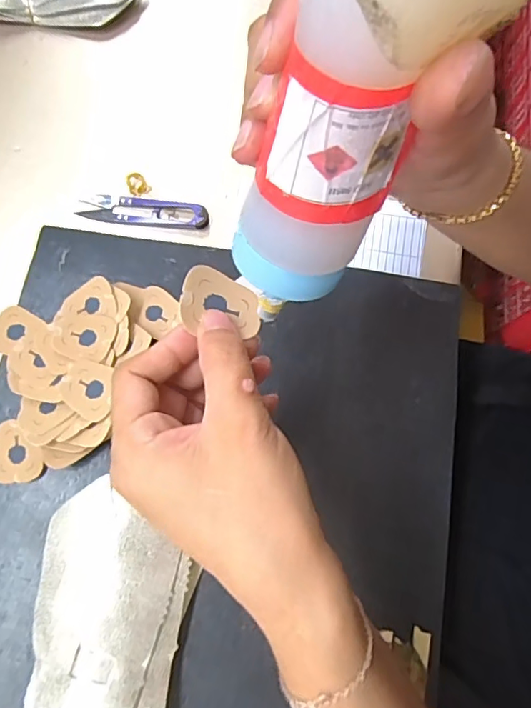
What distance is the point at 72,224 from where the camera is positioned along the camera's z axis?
1.313 ft

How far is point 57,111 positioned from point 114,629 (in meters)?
0.38

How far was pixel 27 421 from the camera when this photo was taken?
330 millimetres

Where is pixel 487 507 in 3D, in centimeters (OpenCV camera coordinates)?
(15.6, 10.7, 38.6)

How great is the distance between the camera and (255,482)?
0.630ft

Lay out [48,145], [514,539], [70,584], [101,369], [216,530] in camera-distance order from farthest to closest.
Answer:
[48,145], [514,539], [101,369], [70,584], [216,530]

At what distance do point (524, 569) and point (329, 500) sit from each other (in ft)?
0.45

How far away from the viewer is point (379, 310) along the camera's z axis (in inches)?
14.45

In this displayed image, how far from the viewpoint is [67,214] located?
0.40 meters

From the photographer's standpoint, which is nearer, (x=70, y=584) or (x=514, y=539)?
(x=70, y=584)

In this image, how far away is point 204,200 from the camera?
0.40 meters

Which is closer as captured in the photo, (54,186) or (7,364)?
(7,364)

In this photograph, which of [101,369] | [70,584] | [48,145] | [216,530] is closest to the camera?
[216,530]

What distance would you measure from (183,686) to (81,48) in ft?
1.57

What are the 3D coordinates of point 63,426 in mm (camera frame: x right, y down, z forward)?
(-122, 44, 324)

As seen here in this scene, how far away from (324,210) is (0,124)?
14.63 inches

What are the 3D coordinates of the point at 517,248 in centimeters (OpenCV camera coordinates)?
(13.4, -5.7, 28.3)

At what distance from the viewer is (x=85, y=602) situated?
0.30 metres

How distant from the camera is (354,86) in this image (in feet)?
0.40

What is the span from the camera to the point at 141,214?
39.9 cm

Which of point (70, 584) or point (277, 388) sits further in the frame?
point (277, 388)

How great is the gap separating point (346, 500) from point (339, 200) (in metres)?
0.24

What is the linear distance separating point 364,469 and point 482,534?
103 mm
